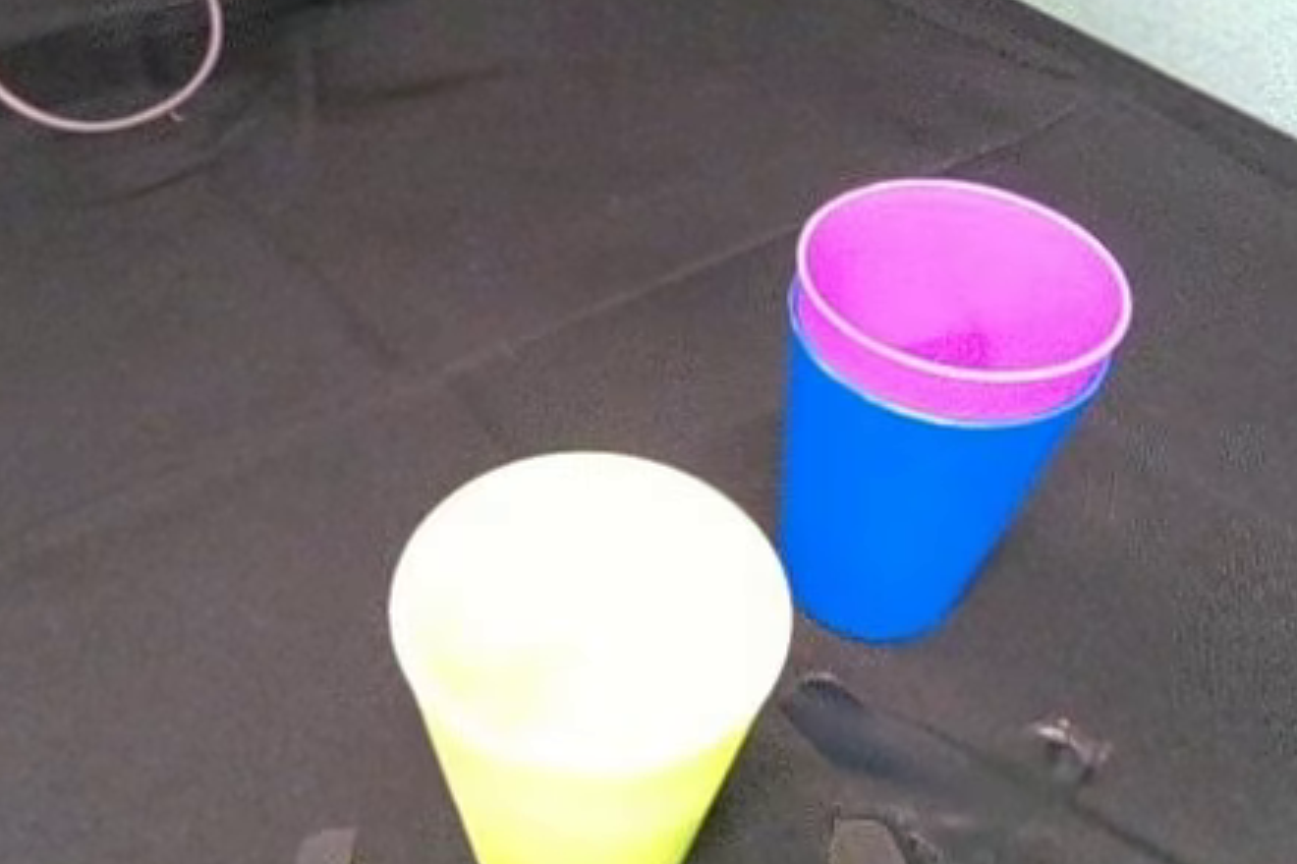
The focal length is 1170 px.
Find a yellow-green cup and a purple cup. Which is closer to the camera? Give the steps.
Yellow-green cup: pixel (591, 605), depth ≈ 19.5 cm
Purple cup: pixel (959, 302), depth ≈ 26.3 cm
Comparison: 19.5 < 26.3
Closer to the camera: yellow-green cup
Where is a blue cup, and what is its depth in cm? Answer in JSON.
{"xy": [900, 499], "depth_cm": 23.5}
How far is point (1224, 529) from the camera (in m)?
0.302
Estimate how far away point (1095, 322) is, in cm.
22.8
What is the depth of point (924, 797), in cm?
25.1
